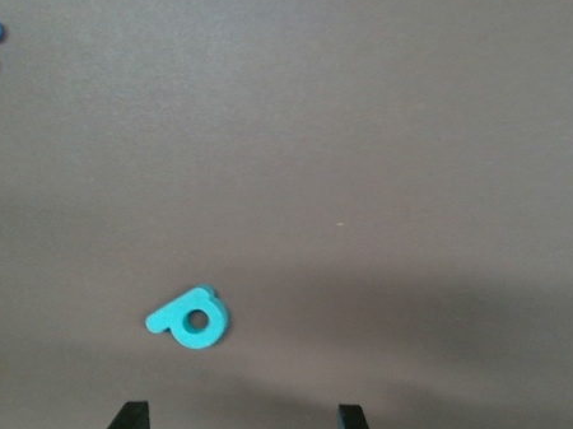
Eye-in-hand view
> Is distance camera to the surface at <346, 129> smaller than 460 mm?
yes
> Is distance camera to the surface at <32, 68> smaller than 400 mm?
yes
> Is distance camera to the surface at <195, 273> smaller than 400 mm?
yes
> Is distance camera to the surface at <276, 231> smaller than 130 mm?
no
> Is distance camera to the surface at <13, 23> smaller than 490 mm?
yes
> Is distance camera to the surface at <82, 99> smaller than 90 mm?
no
